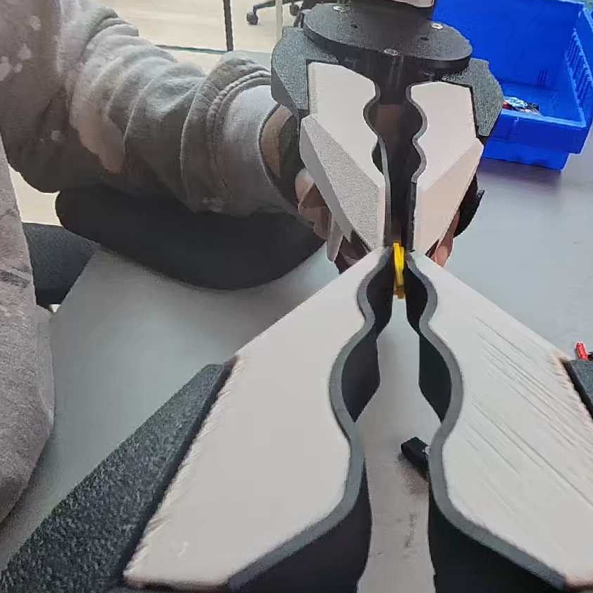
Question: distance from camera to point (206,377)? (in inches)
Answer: 3.8 in

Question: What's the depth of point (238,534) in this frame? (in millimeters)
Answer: 70 mm

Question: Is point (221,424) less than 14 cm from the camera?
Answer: Yes

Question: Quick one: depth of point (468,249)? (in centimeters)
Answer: 39.9 cm

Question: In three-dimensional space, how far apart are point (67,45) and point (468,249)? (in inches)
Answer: 11.3 in

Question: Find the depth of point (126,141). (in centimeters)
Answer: 39.0 cm

